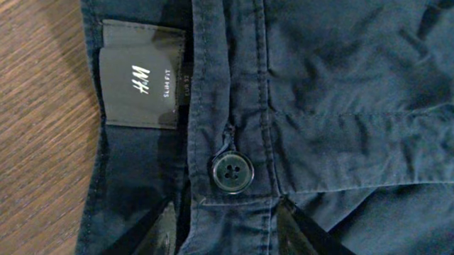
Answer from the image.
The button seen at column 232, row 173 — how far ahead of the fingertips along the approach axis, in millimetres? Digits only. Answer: 10
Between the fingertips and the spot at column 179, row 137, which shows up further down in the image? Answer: The fingertips
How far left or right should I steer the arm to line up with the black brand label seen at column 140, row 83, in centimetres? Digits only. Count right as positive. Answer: -3.4
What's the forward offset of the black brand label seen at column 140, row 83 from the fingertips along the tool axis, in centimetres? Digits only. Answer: 1.9
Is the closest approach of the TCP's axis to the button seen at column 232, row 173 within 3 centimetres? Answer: Yes
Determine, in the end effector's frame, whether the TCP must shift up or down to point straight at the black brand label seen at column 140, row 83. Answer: up
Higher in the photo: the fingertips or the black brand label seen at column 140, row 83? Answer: The black brand label seen at column 140, row 83
